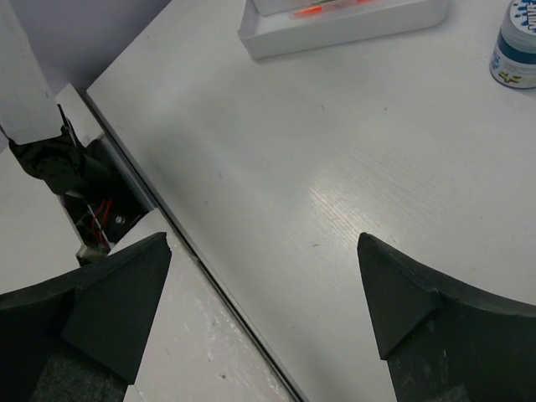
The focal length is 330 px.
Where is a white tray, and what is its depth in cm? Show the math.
Pixel: (278, 33)
Endpoints: (239, 29), (419, 29)
Span in the image = 419 − 239 = 180 px
Actual span ≈ 24.0 cm
Distance = focal length × actual span / span in the image = 330 × 24.0 / 180 = 44.0 cm
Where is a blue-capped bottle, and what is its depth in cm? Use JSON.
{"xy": [512, 66], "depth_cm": 31.4}
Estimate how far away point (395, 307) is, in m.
0.103
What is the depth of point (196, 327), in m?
0.370
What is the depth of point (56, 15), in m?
0.568
